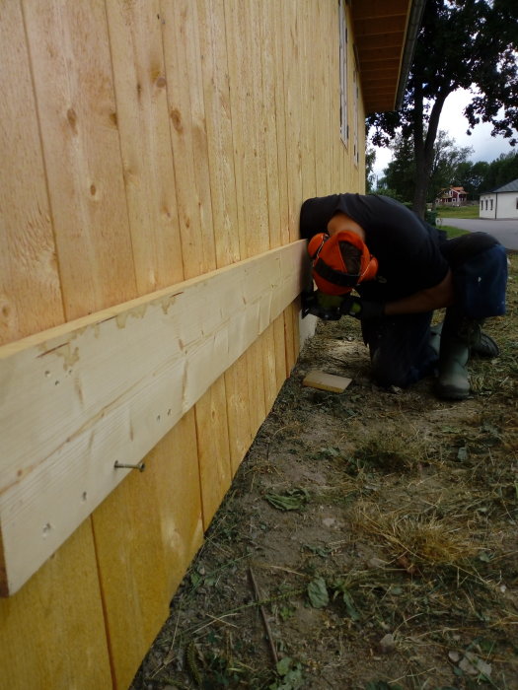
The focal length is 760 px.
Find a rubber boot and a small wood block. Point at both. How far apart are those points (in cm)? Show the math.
Rubber boot: at (456, 355), depth ≈ 322.7 cm
Small wood block: at (326, 381), depth ≈ 319.4 cm
Difference in the image plane ≈ 57.0 cm
Depth difference = 322.7 − 319.4 = 3.3 cm
Straight-line distance = √(difference in the image plane² + depth difference²) = √(57.0² + 3.3²) = 57.1 cm
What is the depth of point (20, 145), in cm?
146.5
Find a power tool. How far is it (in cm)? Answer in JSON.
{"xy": [328, 305], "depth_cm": 323.1}
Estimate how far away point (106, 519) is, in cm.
166.1
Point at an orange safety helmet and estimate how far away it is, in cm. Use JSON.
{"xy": [336, 263], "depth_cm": 281.0}
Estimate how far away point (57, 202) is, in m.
1.532
